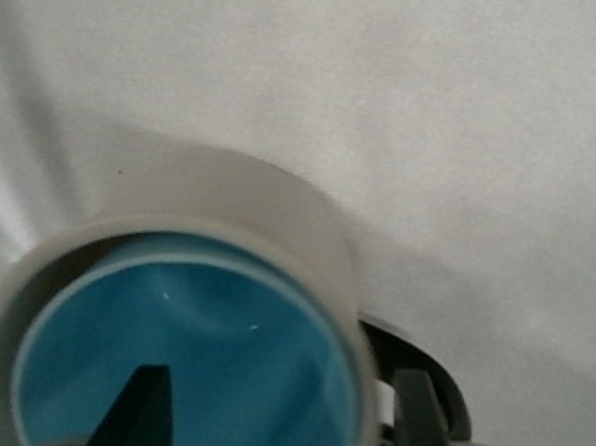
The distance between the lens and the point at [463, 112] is 0.221 metres.
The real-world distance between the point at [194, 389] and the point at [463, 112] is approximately 0.117 metres.
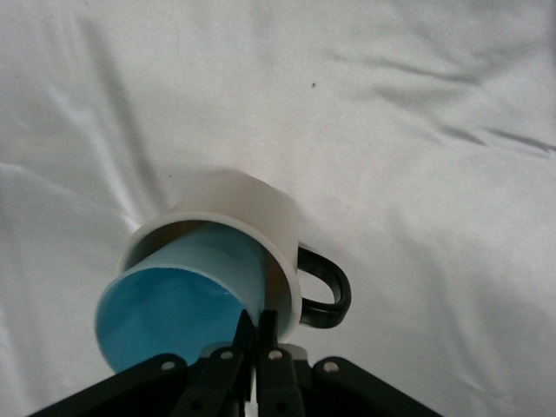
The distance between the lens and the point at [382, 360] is 0.274 metres.
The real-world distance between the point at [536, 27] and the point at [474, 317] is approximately 0.211 metres.
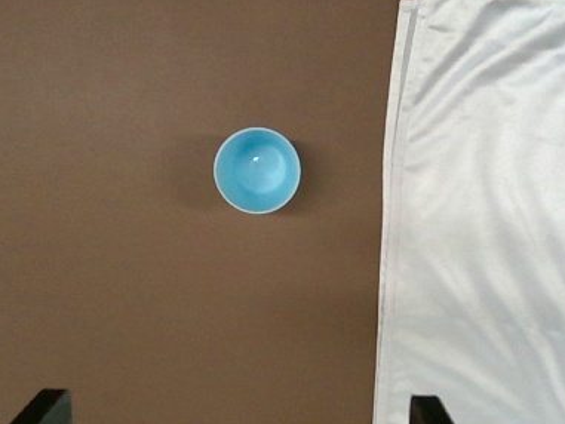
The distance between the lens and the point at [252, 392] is 0.616 metres.
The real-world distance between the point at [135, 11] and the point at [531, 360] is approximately 0.549 metres.
